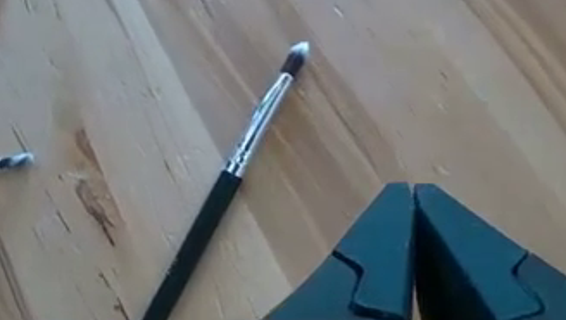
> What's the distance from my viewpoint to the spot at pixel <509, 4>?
18.4 cm
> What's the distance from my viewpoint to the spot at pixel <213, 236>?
20.4 cm
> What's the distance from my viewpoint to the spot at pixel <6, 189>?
24.2 cm
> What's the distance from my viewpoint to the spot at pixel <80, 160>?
23.2 cm
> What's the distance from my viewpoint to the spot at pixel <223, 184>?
20.2 cm
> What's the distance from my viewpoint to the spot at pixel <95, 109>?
23.6 cm
